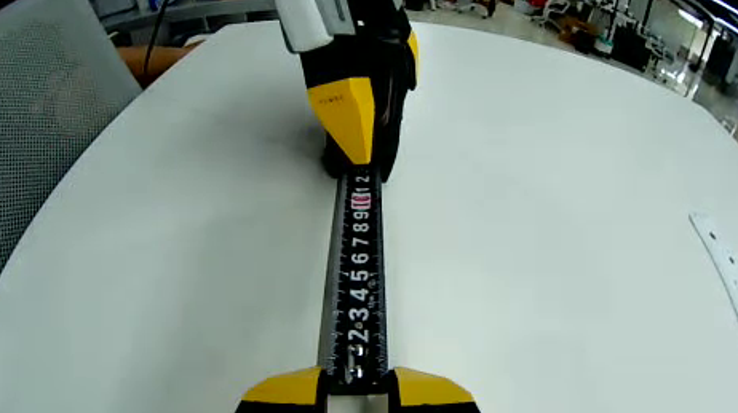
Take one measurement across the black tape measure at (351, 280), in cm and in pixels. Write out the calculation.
Real size ~ 2.4 cm
Edges: (328, 280), (384, 280)
Size in pixels = 384 - 328 = 56 px
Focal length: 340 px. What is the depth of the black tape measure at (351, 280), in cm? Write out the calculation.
Distance from the camera = focal length * real size / size in pixels = 340 * 2.4 / 56 = 14.6 cm
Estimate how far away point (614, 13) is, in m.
3.025
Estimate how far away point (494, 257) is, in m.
0.175
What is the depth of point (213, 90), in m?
0.310
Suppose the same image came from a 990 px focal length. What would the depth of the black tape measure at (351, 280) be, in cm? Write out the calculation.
Distance from the camera = focal length * real size / size in pixels = 990 * 2.4 / 56 = 42.4 cm
